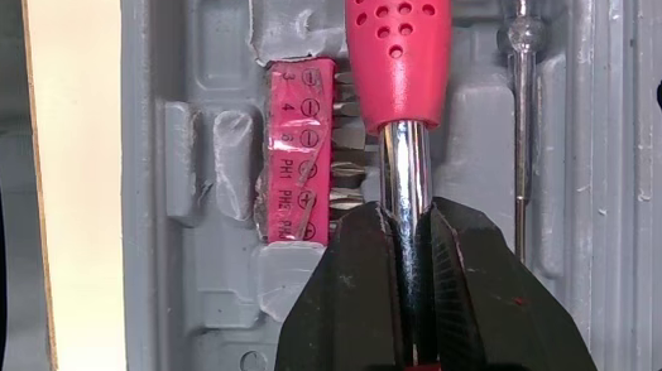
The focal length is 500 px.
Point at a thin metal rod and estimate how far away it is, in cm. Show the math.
Pixel: (403, 138)
Endpoints: (404, 121), (412, 363)
Size in pixels = sqrt((412 - 404)^2 + (363 - 121)^2) = 242 px
Physical size: about 4.5 cm
Distance = focal length * physical size / size in pixels = 500 * 4.5 / 242 = 9.3 cm
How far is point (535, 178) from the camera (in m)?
0.125
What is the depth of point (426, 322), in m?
0.088
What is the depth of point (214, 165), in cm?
13.4
